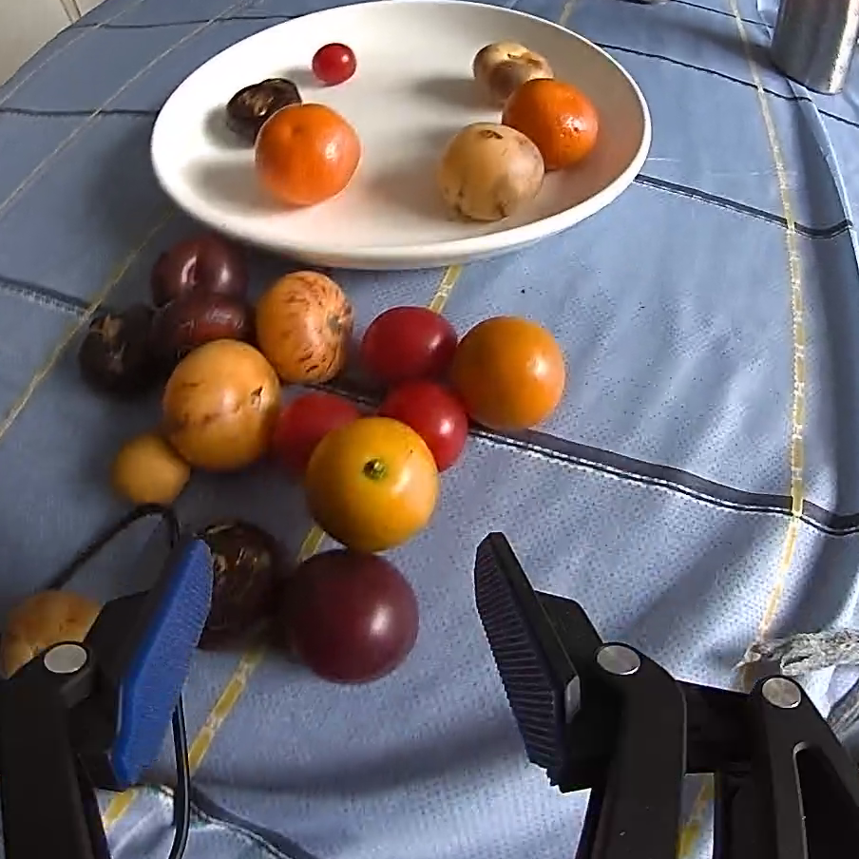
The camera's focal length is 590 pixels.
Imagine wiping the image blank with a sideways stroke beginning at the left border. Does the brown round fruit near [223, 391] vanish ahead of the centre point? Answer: yes
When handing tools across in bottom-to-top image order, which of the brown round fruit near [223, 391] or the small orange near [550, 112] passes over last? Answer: the small orange
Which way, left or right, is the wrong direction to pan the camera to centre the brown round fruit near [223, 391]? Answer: right
